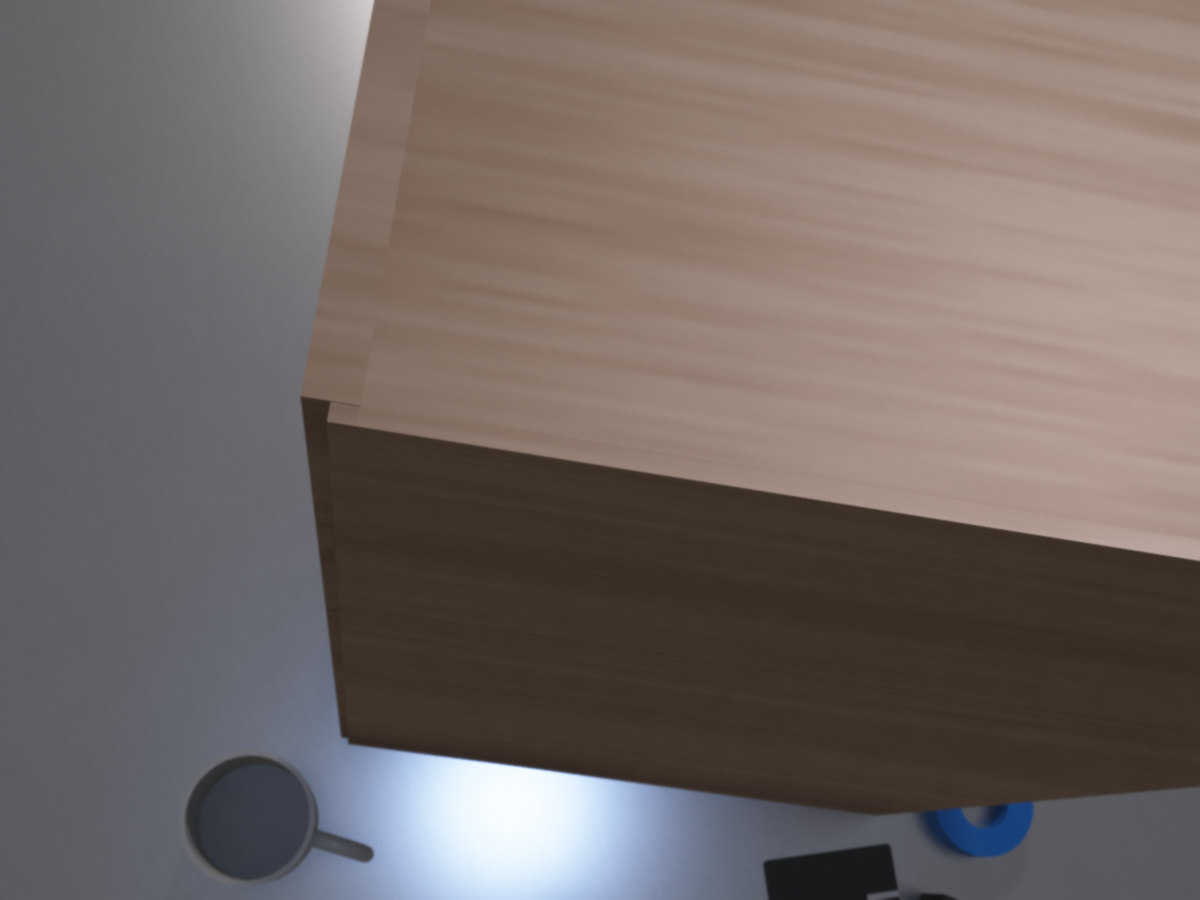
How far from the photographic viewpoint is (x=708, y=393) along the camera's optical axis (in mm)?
265

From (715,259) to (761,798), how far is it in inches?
29.08

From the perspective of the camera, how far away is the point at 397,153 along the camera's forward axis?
267 mm

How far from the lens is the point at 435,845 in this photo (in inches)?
36.86

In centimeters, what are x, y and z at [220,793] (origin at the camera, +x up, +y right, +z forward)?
(-20.9, -23.1, 92.1)

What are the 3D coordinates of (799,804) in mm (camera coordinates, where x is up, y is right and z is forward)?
(-227, 128, 970)

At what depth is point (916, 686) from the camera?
44.9 cm

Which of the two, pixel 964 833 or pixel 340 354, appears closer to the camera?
pixel 340 354

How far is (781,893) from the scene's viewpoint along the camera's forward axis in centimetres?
96.0

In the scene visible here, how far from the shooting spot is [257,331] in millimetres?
1004

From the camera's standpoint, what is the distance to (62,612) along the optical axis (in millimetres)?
938

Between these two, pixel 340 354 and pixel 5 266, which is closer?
pixel 340 354

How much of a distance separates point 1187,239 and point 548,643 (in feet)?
0.76

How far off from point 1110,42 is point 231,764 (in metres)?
0.72

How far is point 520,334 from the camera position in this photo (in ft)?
0.86

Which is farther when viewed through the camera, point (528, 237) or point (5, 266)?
point (5, 266)

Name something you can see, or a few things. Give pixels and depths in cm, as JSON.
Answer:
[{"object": "mug", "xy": [255, 820], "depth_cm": 92.0}]

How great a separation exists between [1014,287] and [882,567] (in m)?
0.06
